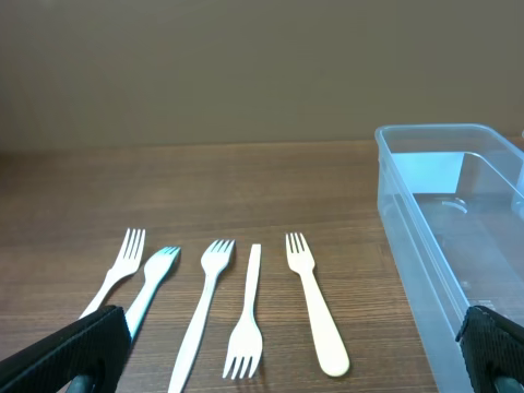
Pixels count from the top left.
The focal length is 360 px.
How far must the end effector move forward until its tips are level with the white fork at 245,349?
Approx. 4.9 in.
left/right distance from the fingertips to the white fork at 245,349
1.6 in left, approximately.
